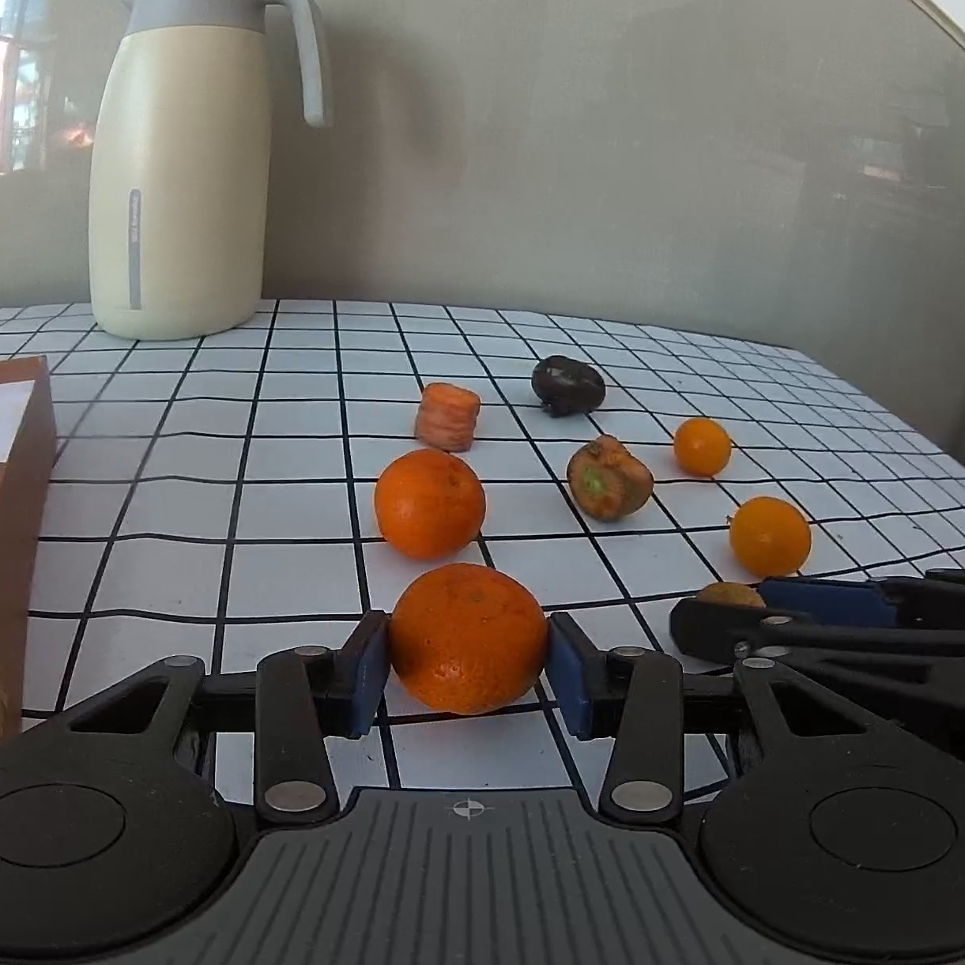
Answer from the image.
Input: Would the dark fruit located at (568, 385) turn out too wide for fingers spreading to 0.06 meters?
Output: no
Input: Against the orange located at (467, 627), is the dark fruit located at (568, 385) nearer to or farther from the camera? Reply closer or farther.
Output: farther
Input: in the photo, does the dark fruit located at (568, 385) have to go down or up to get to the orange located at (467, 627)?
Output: down
